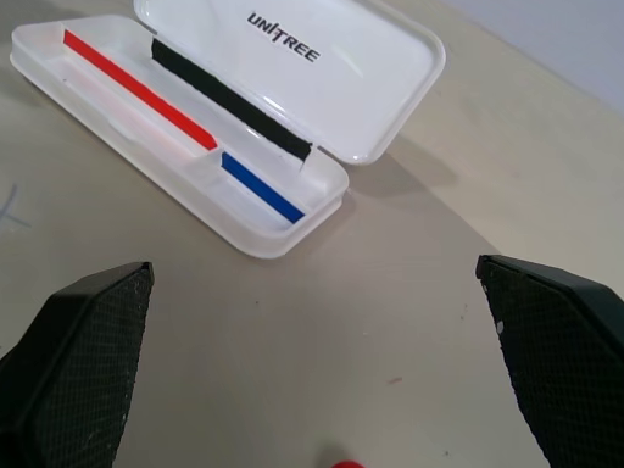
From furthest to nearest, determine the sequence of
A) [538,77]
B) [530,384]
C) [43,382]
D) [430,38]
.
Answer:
[538,77]
[430,38]
[530,384]
[43,382]

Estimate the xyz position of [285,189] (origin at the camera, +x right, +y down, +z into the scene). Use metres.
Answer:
(-0.015, -0.024, 0.262)

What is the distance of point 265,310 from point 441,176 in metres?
0.192

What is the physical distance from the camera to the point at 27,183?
0.678 feet

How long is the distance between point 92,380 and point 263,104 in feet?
0.749

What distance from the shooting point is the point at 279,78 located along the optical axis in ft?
0.896

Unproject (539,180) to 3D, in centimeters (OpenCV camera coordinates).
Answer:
(17.7, -4.1, 38.6)

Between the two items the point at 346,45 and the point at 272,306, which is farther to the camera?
the point at 346,45

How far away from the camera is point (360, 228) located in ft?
0.886

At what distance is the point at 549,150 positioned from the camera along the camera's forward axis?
1.433ft

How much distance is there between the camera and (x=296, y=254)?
0.778ft

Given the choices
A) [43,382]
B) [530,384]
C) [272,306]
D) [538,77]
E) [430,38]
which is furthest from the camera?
[538,77]

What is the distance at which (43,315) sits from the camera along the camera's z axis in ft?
0.221

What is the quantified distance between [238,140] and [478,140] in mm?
222

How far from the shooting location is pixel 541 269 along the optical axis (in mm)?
88

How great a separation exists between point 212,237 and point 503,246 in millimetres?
185

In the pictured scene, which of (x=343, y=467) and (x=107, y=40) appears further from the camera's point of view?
(x=107, y=40)

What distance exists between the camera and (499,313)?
0.096 meters

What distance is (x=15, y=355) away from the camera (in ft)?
0.199

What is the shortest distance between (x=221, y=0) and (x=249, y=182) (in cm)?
11.5

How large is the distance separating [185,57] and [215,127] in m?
0.050

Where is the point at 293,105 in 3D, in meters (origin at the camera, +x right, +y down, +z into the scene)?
(-0.011, -0.072, 0.271)
